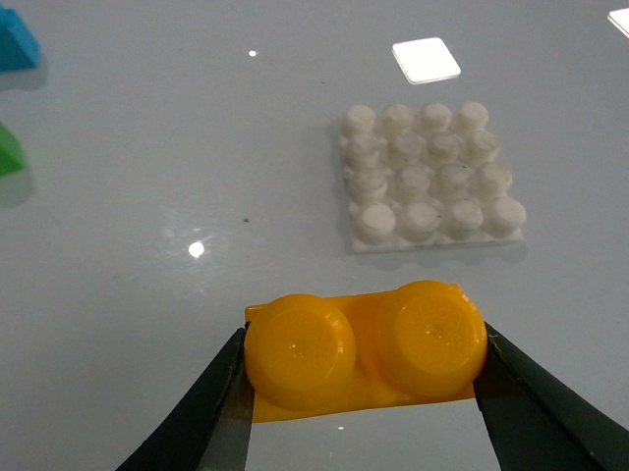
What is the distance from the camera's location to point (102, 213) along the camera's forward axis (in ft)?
0.97

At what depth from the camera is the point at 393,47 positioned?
15.74 inches

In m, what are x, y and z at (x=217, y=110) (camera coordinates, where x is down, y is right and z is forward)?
(-0.118, -0.087, 0.351)

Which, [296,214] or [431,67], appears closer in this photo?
[296,214]

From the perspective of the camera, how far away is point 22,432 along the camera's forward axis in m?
0.23

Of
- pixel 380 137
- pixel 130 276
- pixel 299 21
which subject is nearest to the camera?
pixel 130 276

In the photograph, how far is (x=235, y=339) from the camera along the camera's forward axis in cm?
9.2

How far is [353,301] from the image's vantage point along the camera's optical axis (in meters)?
0.10

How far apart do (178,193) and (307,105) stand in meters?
0.14

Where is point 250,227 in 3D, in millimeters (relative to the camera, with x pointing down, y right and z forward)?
(-11, -48, 294)

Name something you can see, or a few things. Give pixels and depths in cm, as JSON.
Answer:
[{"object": "yellow block", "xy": [366, 351], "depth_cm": 9.5}]

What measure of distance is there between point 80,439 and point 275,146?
24.5 cm

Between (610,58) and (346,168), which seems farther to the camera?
(610,58)

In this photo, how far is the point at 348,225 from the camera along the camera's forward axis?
296 mm

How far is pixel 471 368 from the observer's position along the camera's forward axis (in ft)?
0.28

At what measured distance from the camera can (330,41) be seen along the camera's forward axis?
0.40m

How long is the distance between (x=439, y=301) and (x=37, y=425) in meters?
0.25

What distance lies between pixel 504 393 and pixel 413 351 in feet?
0.06
